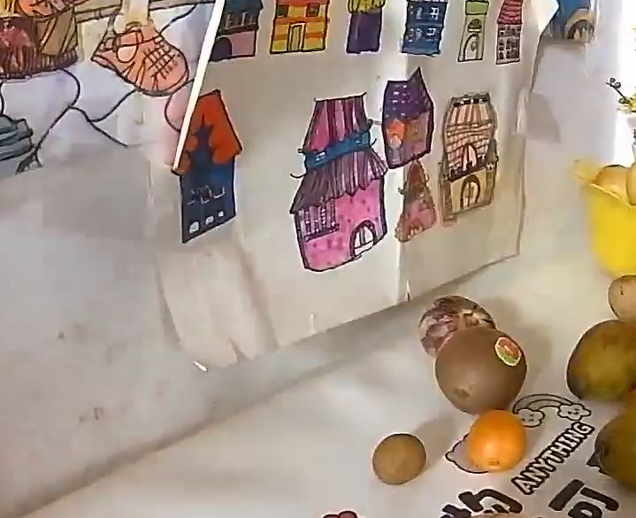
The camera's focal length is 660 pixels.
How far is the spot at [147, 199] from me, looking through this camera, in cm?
Looks like 34.2 cm.
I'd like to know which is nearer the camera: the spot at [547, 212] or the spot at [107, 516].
The spot at [107, 516], by the look of it.
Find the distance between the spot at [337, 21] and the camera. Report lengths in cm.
Somewhere near 38.4 cm.
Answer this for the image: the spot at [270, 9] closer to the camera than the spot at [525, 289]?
Yes.
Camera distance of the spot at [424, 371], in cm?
Roughly 45.3 cm from the viewpoint.
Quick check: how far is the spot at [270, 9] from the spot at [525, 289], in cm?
~36.4 cm
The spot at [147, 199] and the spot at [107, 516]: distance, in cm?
About 16.8 cm.
